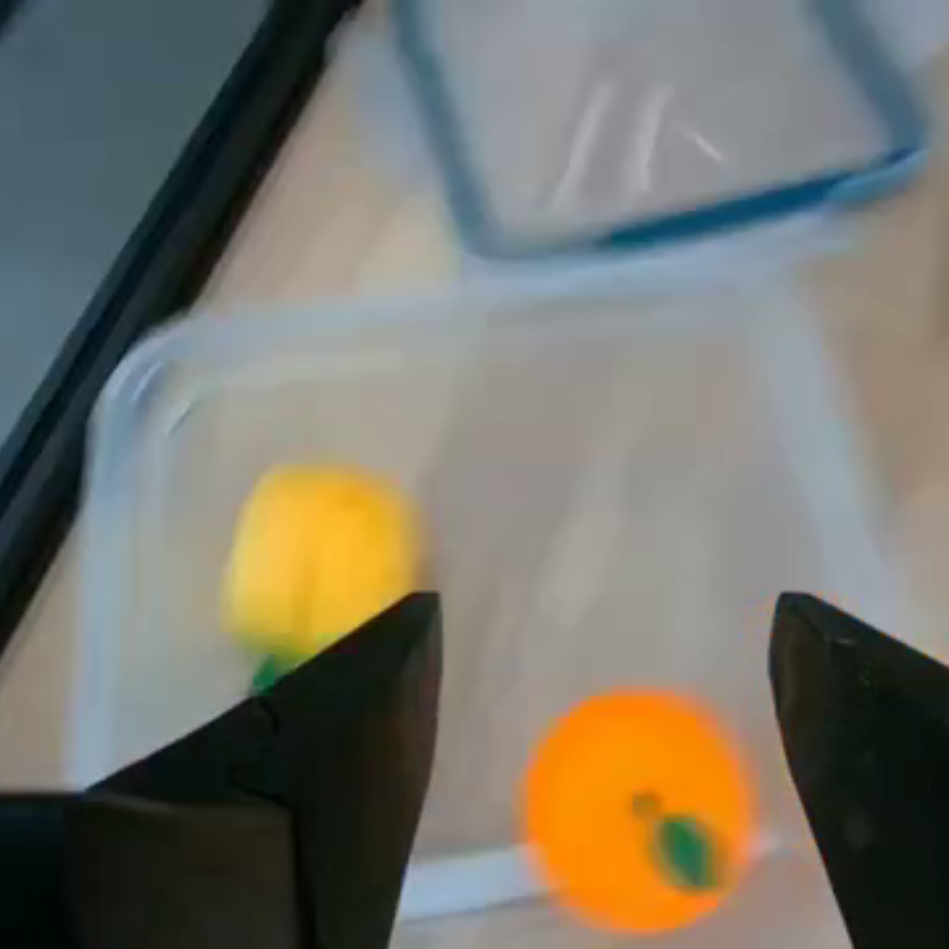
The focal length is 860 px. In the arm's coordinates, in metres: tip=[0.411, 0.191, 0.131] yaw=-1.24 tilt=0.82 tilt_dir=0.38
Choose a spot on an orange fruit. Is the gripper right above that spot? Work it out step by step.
Orange fruit: at (639, 802)
Going straight down, the gripper lands at: (607, 744)
Error right in the image: about 0.005 m
Error up in the image: about -0.012 m
Image right, in the arm's axes = (cos(yaw), sin(yaw)) = (cos(-1.24), sin(-1.24)) = (0.325, -0.946)
Image up, in the arm's axes = (-sin(yaw), cos(yaw)) = (0.946, 0.325)
Move = error right * image right + error up * image up = 0.005 * (0.325, -0.946) + (-0.012) * (0.946, 0.325) = (-0.010, -0.009) m
Goal = tip + move = (0.411, 0.191) + (-0.010, -0.009) = (0.401, 0.182) m
Length of the move = sqrt((-0.010)^2 + (-0.009)^2) = 0.013 m
Lined up (within 0.02 m)? 0.013 < 0.02, so yes
